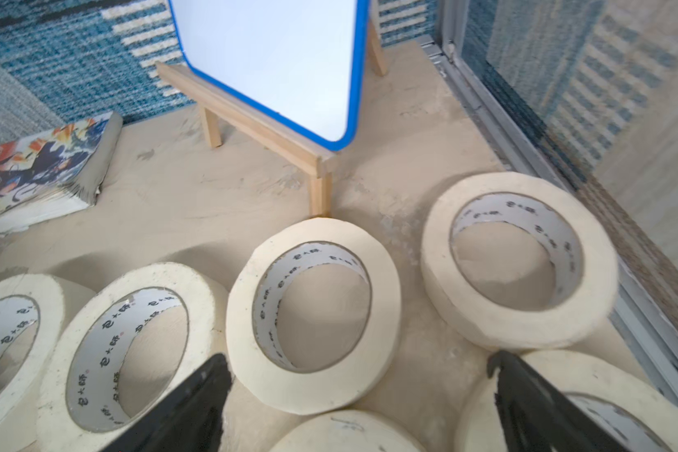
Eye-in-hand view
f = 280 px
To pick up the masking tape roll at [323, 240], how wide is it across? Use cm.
About 11.4 cm.
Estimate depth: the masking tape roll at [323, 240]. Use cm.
About 20.3 cm.
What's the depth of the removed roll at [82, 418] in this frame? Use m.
About 0.168 m.
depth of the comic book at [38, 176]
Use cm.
About 31.6 cm.
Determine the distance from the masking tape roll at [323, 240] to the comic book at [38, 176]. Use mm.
About 365 mm.
